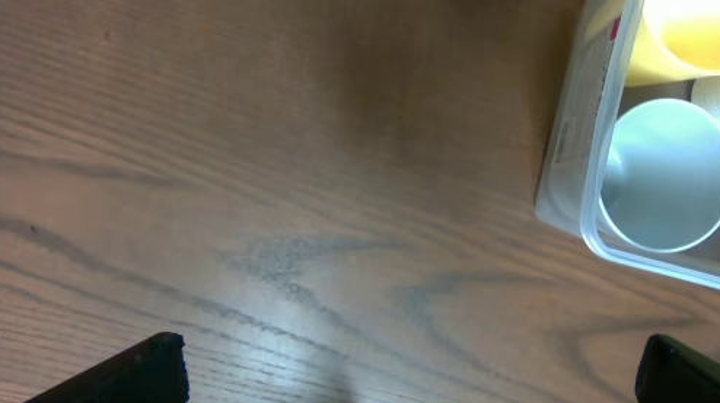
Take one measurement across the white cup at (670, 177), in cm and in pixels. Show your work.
Physical size ≈ 7.6 cm
Edges: (656, 250), (686, 102)
Size in pixels = √((686 - 656)² + (250 - 102)²) = 151 px
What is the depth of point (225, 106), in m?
0.296
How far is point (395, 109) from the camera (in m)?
0.307
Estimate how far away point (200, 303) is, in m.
0.298
